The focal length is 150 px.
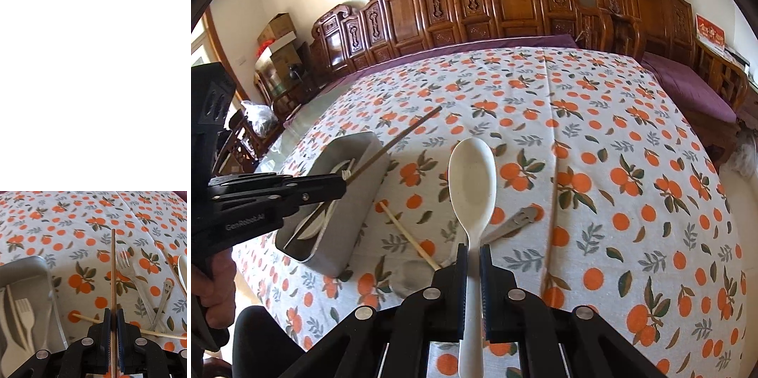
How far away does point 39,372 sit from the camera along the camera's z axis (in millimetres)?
58

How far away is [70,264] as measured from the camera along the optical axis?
10.82 inches

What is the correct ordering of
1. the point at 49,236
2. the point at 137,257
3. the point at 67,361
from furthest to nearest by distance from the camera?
the point at 49,236 > the point at 137,257 > the point at 67,361

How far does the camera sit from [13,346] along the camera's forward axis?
0.187 m

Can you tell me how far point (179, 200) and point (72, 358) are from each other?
643 millimetres

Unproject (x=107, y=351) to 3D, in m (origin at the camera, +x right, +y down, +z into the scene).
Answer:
(0.007, 0.039, 0.078)

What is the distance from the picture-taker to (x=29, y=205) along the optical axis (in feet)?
1.255

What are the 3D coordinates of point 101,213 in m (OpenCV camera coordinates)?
(0.016, -0.188, 0.356)

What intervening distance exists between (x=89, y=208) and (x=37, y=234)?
0.162 metres

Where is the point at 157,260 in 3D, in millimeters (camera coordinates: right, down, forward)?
(135, -50, 284)

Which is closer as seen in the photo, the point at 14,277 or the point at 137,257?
the point at 14,277

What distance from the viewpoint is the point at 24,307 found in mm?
212

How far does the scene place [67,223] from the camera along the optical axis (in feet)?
1.098

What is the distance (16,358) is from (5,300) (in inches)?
4.19

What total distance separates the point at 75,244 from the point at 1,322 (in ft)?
0.690

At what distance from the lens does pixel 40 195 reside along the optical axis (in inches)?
16.30

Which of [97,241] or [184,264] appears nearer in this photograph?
[184,264]

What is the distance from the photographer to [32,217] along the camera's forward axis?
1.149ft

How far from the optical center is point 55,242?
0.302 meters

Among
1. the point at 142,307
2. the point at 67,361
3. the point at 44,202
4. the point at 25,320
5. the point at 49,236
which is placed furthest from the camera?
the point at 44,202

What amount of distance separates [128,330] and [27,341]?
17.3cm

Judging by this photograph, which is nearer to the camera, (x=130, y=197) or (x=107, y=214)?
(x=107, y=214)

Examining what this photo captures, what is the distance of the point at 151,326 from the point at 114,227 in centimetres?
24.1
